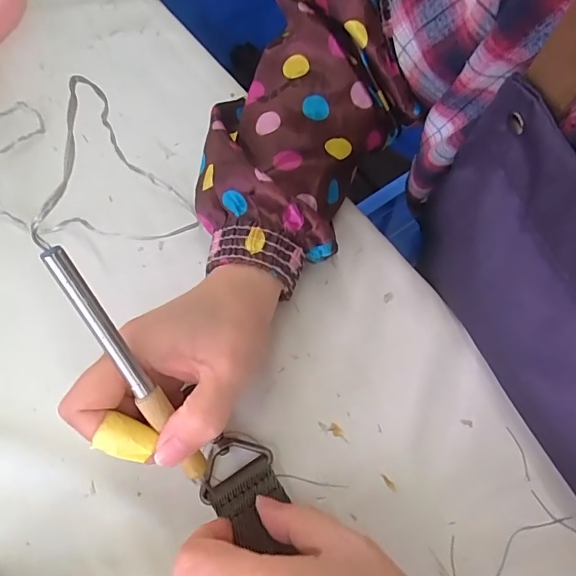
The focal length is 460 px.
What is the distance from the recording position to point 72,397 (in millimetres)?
195

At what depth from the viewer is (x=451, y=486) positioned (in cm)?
24.2

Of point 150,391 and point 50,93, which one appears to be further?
point 50,93

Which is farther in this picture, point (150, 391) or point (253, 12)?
point (253, 12)

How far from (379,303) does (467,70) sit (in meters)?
0.141

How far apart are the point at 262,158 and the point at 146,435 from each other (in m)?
0.173

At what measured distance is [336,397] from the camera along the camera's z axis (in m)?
0.268

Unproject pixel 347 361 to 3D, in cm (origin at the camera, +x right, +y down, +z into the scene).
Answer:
(3.6, 4.4, 27.6)

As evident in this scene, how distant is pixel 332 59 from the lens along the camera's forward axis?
0.969 feet

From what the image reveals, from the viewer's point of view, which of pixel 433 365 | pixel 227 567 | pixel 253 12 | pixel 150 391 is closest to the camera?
pixel 227 567

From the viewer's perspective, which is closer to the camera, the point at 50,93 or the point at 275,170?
the point at 275,170

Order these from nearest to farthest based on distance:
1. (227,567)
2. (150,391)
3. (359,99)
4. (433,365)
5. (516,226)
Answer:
(227,567) < (150,391) < (516,226) < (433,365) < (359,99)

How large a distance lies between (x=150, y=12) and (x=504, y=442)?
477 mm

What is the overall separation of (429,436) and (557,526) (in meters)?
0.072

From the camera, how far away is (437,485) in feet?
0.794

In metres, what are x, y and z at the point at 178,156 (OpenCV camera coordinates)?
(-0.087, -0.104, 0.364)

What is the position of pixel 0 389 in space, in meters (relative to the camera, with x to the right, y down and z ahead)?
(-0.177, 0.062, 0.282)

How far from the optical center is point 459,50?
258 millimetres

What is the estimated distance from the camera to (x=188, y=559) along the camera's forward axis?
18.3 centimetres

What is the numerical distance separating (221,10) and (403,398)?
124.1cm

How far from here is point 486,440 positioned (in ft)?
0.815

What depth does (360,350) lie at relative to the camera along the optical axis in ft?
0.914

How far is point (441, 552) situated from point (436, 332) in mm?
116
